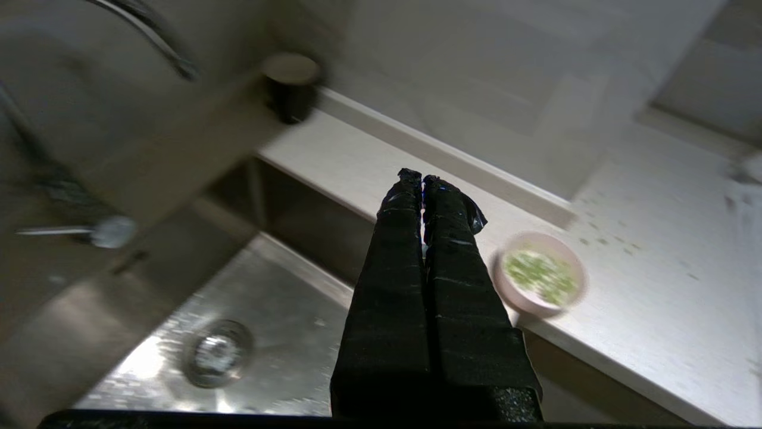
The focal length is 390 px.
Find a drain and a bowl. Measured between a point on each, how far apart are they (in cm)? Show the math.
Drain: pixel (218, 349), depth ≈ 65.5 cm
Bowl: pixel (543, 243), depth ≈ 55.4 cm
Gap across the image ≈ 54.1 cm
Depth gap = 65.5 − 55.4 = 10.1 cm
Straight-line distance = √(gap across the image² + depth gap²) = √(54.1² + 10.1²) = 55.0 cm
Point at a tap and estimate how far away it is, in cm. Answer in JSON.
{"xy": [102, 224], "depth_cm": 44.9}
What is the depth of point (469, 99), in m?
0.579
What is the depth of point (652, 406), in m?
0.517
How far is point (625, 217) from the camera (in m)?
0.659
